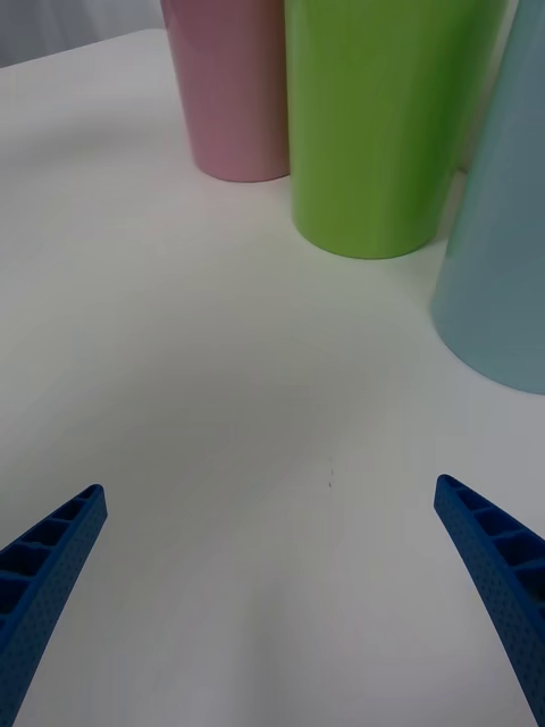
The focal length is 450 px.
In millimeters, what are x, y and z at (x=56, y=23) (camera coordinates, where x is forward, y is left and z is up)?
(983, 471, 766)

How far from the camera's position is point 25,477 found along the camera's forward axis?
11.41 inches

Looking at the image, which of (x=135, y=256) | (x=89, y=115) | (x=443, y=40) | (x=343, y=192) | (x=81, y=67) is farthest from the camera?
(x=81, y=67)

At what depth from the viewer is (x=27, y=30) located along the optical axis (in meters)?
1.009

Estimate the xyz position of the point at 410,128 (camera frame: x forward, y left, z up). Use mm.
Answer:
(317, -102, 171)

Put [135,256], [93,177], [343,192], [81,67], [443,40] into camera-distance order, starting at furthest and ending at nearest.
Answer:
[81,67], [93,177], [135,256], [343,192], [443,40]

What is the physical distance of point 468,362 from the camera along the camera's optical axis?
334 millimetres

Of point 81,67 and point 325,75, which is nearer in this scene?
point 325,75

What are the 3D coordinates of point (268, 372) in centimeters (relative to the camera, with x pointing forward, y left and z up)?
(33.9, -0.1, -0.4)

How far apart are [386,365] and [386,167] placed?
0.500ft

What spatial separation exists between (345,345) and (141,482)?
0.181 m

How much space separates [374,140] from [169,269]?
0.684 ft

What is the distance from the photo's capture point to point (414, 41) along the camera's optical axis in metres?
0.276

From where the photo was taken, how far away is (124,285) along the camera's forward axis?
16.00 inches

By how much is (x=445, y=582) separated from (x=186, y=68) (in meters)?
0.482

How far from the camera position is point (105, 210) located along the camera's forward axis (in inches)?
19.16

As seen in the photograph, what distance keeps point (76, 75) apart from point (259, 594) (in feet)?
2.846

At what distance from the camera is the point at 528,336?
0.933 ft

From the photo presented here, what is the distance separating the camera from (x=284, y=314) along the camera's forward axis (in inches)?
14.82

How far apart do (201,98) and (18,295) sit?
0.264m

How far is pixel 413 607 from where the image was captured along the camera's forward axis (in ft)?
0.785

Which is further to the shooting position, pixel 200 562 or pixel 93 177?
pixel 93 177

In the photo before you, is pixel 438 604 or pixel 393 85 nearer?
pixel 438 604
